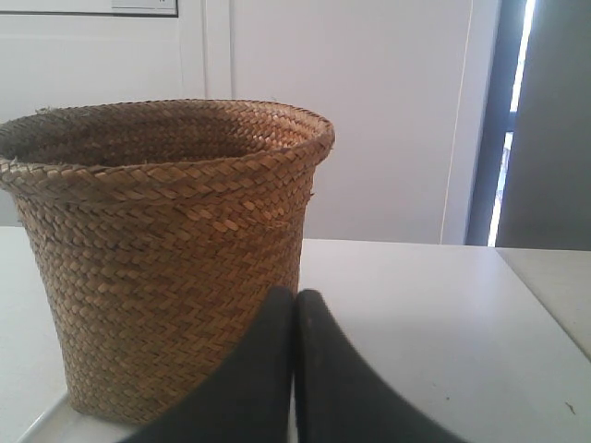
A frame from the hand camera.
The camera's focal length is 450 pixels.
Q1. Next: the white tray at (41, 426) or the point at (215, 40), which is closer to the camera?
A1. the white tray at (41, 426)

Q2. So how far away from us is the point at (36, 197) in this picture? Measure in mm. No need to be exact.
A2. 255 mm

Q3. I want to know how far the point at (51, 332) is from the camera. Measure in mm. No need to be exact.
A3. 503 mm

